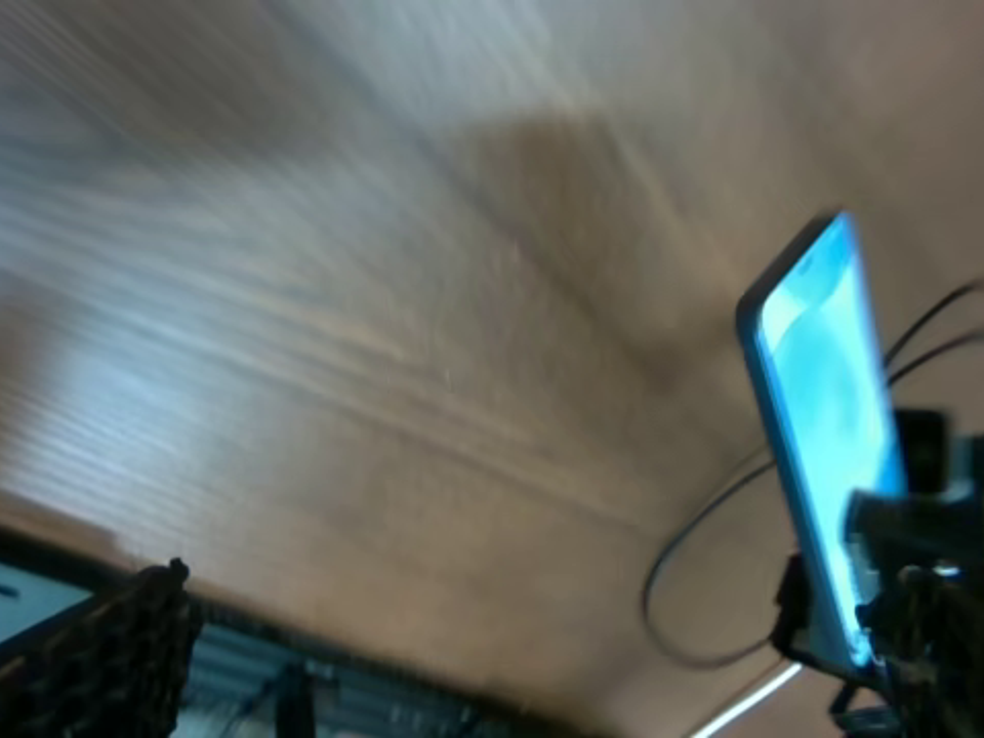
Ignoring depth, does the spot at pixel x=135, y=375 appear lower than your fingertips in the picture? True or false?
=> False
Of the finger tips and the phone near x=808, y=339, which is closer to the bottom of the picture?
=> The finger tips
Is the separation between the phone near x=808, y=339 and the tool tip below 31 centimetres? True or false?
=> True
